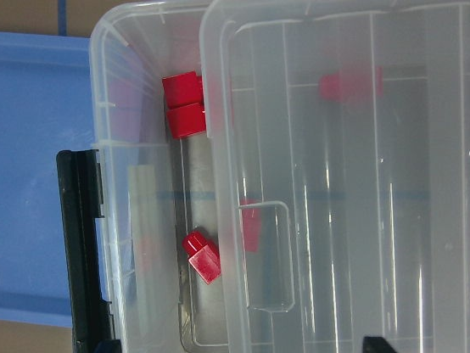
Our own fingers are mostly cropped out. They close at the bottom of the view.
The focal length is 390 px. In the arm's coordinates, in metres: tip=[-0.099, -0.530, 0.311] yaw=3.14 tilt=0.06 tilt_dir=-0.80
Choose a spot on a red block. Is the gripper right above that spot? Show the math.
Red block: at (202, 250)
Spot straight below the gripper: (233, 235)
Gap right in the picture ≈ -0.036 m
Gap up in the picture ≈ -0.013 m
Picture right, in the arm's axes = (cos(yaw), sin(yaw)) = (cos(3.14), sin(3.14)) = (-1.000, 0.002)
Picture up, in the arm's axes = (-sin(yaw), cos(yaw)) = (-0.002, -1.000)
Move = gap right * picture right + gap up * picture up = -0.036 * (-1.000, 0.002) + (-0.013) * (-0.002, -1.000) = (0.036, 0.013) m
New position = tip + move = (-0.099, -0.530) + (0.036, 0.013) = (-0.063, -0.517) m
Length of the move = sqrt(0.036^2 + 0.013^2) = 0.038 m
Lined up (within 0.02 m)? 0.038 >= 0.02, so no
